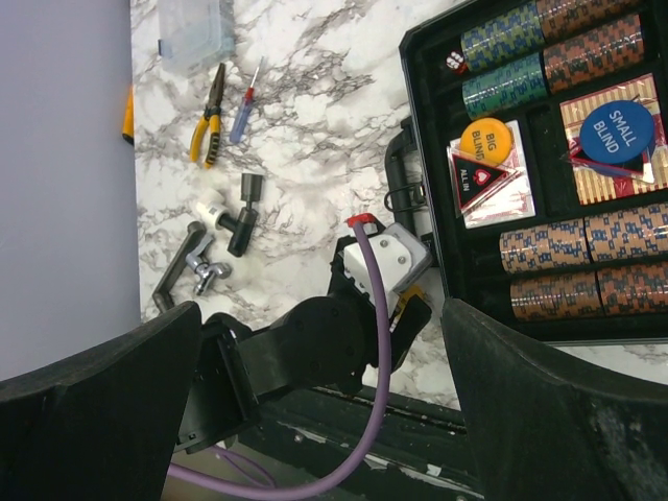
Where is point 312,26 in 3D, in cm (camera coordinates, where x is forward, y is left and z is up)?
(53.5, 3.2, 29.9)

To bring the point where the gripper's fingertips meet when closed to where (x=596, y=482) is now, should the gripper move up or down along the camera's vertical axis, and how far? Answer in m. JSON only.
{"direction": "down", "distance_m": 0.017}

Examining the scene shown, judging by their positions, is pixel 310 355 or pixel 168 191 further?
pixel 168 191

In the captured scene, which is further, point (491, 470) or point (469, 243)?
point (469, 243)

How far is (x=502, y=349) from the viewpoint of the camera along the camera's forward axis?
9.3 cm

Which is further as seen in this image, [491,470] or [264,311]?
[264,311]

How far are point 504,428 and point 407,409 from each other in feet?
1.427

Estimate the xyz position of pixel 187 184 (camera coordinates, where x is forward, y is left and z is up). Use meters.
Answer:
(0.713, 0.262, 0.121)

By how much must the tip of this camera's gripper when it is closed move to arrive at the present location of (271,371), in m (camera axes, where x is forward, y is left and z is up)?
(0.103, 0.034, -0.053)

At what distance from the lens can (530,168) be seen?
0.375 m

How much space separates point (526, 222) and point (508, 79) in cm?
12.8

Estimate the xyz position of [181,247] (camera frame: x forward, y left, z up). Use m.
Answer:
(0.693, 0.265, 0.009)

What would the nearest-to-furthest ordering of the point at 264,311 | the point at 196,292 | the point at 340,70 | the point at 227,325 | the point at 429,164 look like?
the point at 227,325
the point at 429,164
the point at 340,70
the point at 264,311
the point at 196,292

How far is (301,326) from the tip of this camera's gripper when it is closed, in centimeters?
11.7

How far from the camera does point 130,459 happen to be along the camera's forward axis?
9.5cm

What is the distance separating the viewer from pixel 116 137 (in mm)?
830

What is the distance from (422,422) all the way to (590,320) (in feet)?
0.759

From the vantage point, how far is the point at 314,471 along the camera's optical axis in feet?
1.900

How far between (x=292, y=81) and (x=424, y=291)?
1.099 ft

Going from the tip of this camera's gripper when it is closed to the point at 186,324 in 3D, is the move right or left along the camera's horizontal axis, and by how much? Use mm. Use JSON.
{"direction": "left", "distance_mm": 42}

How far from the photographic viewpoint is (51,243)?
2.428ft

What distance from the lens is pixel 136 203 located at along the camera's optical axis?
2.684 ft

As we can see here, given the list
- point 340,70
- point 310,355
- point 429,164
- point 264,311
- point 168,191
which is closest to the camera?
point 310,355

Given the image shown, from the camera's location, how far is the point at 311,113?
1.788ft

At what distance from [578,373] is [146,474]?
0.103 meters

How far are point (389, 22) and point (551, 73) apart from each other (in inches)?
8.36

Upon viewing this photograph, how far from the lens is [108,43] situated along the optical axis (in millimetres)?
808
